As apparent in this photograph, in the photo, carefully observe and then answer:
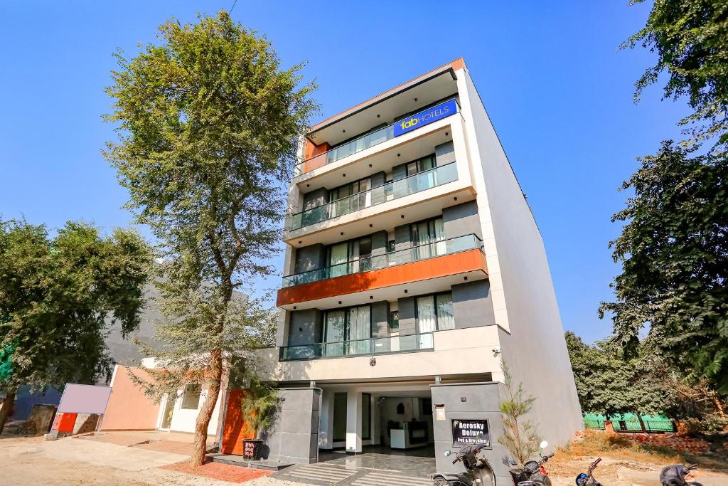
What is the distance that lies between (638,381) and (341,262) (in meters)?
21.8

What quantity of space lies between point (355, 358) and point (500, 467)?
20.7 feet

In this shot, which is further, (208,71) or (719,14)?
(208,71)

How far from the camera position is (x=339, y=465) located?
12297 mm

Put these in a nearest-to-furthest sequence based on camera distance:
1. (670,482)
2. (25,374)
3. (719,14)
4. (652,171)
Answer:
(670,482)
(719,14)
(652,171)
(25,374)

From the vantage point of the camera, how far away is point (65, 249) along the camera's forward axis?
19406 millimetres

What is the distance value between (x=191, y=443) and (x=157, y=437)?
129 inches

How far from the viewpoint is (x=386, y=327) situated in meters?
15.4

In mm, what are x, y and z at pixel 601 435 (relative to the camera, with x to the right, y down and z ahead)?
(13224, 10746, 19000)

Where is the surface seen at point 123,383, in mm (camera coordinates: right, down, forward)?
(-15254, 8923, 21594)

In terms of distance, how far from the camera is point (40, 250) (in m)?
18.3

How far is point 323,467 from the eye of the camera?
39.3 ft

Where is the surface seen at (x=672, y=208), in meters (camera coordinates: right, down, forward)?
(11.50, -1.27, 12.69)

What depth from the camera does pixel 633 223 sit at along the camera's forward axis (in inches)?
537

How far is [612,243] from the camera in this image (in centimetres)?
1450

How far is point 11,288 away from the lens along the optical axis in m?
17.3

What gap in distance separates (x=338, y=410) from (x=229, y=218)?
1044 cm

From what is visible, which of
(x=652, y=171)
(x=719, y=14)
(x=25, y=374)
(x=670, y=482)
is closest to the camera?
(x=670, y=482)

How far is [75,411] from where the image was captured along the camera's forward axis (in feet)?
56.9

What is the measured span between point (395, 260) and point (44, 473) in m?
13.4

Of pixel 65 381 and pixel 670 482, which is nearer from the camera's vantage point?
pixel 670 482

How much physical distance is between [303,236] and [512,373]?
11441 millimetres
